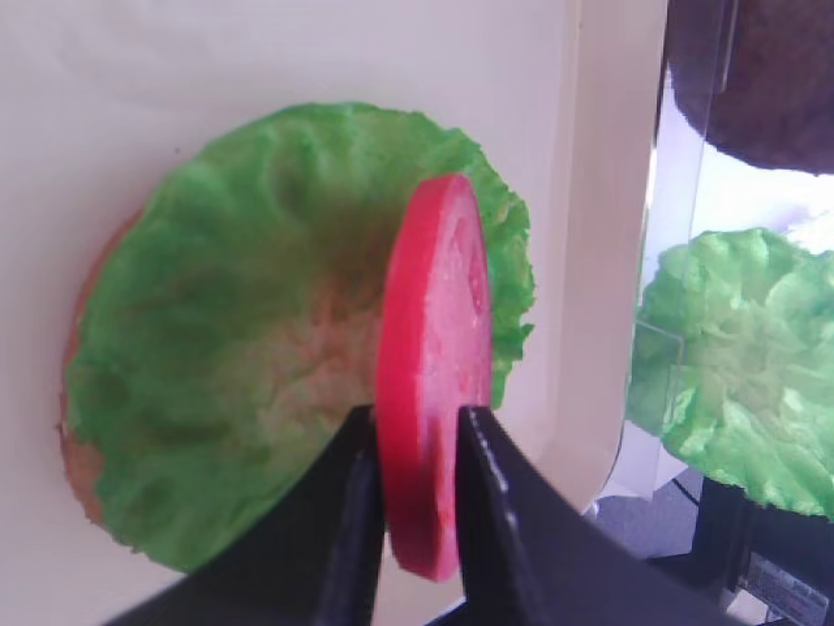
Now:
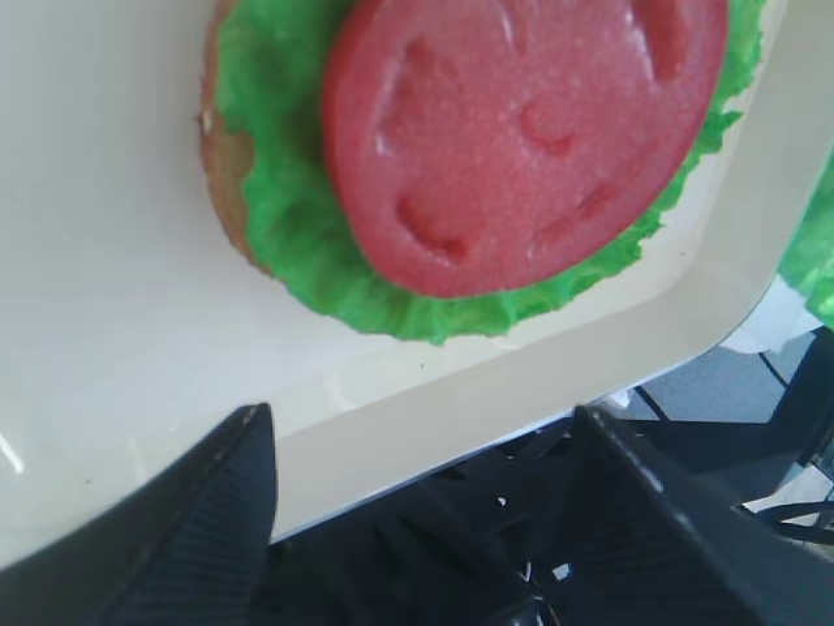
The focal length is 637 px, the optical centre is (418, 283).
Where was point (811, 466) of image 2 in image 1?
[741, 590]
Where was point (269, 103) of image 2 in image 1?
[113, 414]
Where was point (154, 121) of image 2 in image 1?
[22, 432]
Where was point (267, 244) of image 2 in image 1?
[126, 524]
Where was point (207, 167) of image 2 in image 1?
[67, 468]
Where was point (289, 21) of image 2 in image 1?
[124, 353]
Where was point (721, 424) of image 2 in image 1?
[649, 563]
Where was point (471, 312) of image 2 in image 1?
hidden
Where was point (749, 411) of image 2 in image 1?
[673, 544]
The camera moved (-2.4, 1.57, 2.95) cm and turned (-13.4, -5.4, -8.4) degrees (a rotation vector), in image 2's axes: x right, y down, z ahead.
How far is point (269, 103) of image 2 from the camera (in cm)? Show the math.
In image 1: (113, 414)
Lens distortion: small
Corrected for the turn = (113, 414) rotated by (13.4, 5.4, 8.4) degrees = (183, 222)
Disparity in y = 222 − 103 = 119 px
Pixels from centre = 222 − 283 = -61 px
Depth = (focal length × move down − pixels from centre × move ahead) ÷ disparity = (637 × 1.57 − (-61) × 2.95) ÷ 119 = (1000.09 − (-179.95)) ÷ 119 = 1180.04 ÷ 119 = 9.9 cm
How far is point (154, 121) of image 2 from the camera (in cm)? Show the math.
In image 1: (22, 432)
Lens distortion: small
Corrected for the turn = (22, 432) rotated by (13.4, 5.4, 8.4) degrees = (101, 226)
Disparity in y = 226 − 121 = 105 px
Pixels from centre = 226 − 283 = -57 px
Depth = (focal length × move down − pixels from centre × move ahead) ÷ disparity = (637 × 1.57 − (-57) × 2.95) ÷ 105 = (1000.09 − (-168.15)) ÷ 105 = 1168.24 ÷ 105 = 11.1 cm
